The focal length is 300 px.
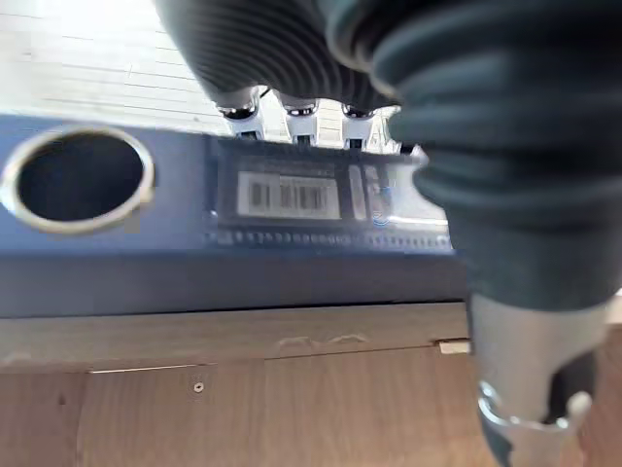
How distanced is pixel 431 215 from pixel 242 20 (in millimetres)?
66

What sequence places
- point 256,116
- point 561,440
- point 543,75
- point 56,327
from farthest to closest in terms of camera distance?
point 256,116 > point 56,327 > point 561,440 > point 543,75

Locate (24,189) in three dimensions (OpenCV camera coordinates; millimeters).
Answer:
(-67, -14, 69)

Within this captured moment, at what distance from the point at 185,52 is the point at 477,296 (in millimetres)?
96

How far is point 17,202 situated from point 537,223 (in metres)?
0.104

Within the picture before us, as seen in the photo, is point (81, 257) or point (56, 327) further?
point (56, 327)

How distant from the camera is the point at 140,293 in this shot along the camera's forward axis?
8.1 centimetres

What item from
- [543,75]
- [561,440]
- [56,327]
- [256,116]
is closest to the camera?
[543,75]

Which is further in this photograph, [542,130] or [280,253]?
[280,253]

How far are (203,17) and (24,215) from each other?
0.059 metres

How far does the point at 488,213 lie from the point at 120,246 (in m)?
0.075

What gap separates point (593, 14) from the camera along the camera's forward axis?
0.121 ft

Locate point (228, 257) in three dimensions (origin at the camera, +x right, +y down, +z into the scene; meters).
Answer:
(-0.021, 0.001, 0.071)

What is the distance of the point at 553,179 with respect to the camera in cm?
4.6

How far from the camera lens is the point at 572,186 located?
0.046 m

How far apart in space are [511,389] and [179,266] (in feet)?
0.255

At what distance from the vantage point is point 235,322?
0.097 m

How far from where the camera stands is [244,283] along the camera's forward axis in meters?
0.082

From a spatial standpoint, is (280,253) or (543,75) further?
(280,253)

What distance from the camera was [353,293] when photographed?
0.313ft

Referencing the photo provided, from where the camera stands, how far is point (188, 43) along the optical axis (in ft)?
0.259

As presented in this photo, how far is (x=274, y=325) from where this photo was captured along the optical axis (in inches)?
3.93

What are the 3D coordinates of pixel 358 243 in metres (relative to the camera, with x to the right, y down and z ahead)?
(0.010, -0.002, 0.076)
